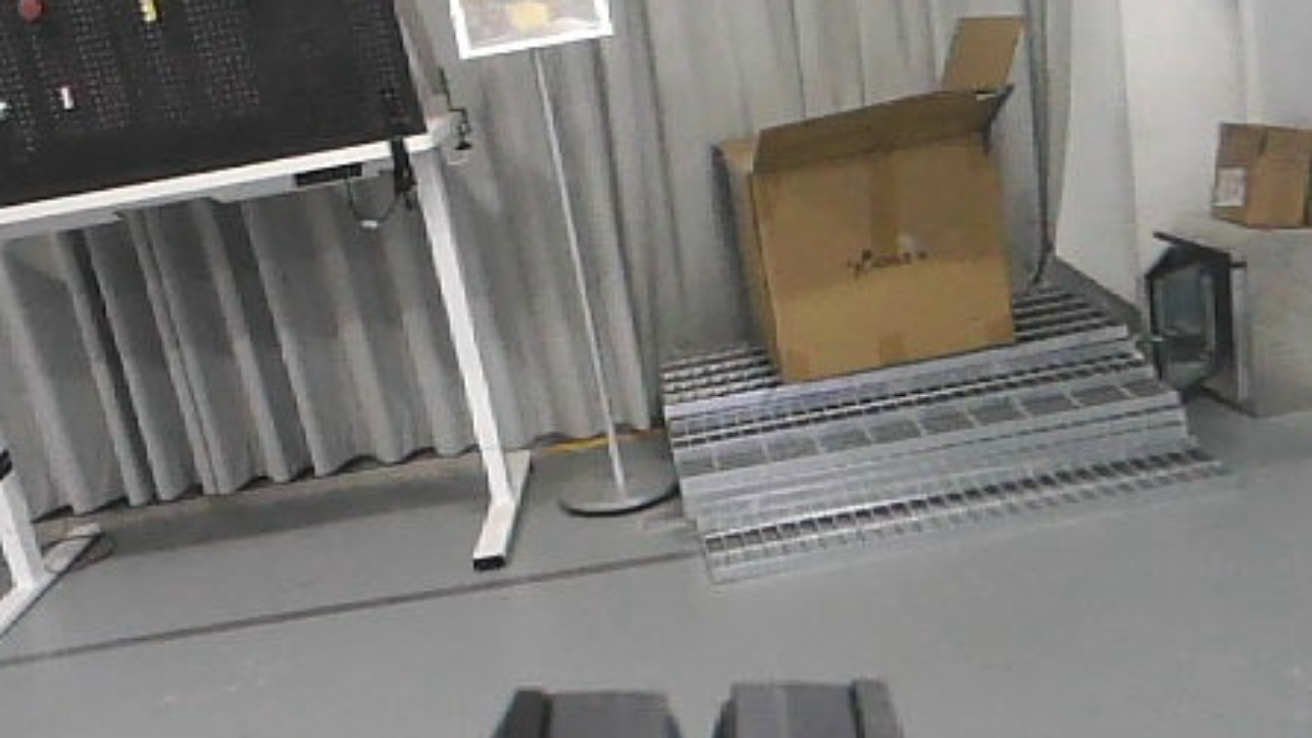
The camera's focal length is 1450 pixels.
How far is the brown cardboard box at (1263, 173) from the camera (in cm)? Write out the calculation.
Physical size: about 19.3 cm
Edges: (1260, 228), (1266, 128)
Size in the image = sqrt((1266 - 1260)^2 + (228 - 128)^2) = 100 px
Distance = focal length * physical size / size in the image = 1450 * 19.3 / 100 = 279.9 cm
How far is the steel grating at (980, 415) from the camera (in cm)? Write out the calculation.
Physical size: about 93.8 cm
Edges: (680, 474), (1156, 381)
Size in the image = sqrt((1156 - 680)^2 + (474 - 381)^2) = 485 px
Distance = focal length * physical size / size in the image = 1450 * 93.8 / 485 = 280.4 cm
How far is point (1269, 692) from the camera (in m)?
1.936
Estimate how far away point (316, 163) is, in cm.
260.0
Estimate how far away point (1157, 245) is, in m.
3.332
